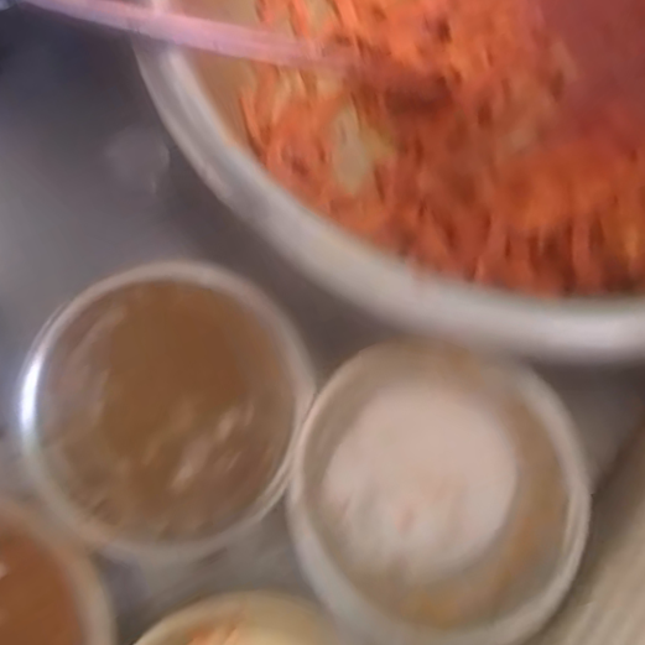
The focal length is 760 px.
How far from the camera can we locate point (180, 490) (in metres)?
0.56

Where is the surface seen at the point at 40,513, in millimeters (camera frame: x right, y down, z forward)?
(-177, 117, 470)

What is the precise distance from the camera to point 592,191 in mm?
569

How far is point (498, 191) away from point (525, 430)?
175 mm

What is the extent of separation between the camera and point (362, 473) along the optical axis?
22.33 inches

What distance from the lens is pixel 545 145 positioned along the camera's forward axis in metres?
0.58

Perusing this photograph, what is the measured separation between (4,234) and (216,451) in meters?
0.29

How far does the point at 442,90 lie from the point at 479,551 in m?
0.35

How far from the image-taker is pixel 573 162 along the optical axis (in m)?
0.58

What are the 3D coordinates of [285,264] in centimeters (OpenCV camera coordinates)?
(-3.4, -5.2, 65.8)

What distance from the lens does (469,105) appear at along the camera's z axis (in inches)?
23.54

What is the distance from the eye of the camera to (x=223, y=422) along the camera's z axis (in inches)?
22.27

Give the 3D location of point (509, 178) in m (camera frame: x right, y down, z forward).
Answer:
(0.139, -0.110, 0.576)

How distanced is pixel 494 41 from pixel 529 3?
4.2 cm

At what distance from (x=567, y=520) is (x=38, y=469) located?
0.34 metres

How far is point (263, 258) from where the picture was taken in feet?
2.19

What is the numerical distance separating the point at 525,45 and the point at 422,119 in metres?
0.10

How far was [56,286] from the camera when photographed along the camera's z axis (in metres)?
0.68
